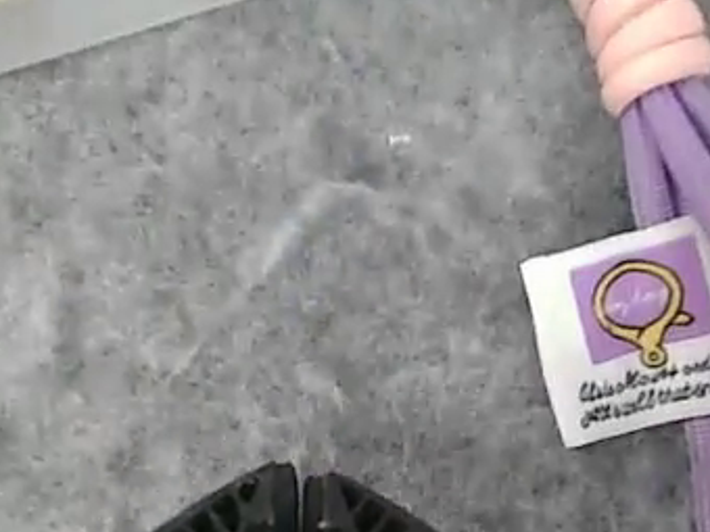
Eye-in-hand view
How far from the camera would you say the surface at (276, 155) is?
5.8 inches

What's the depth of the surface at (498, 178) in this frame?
5.8 inches

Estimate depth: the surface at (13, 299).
5.5 inches

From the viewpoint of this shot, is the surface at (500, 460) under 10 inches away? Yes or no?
yes

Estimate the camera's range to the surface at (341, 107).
5.8 inches

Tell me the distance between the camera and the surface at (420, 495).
5.4 inches

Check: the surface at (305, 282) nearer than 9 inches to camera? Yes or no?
yes

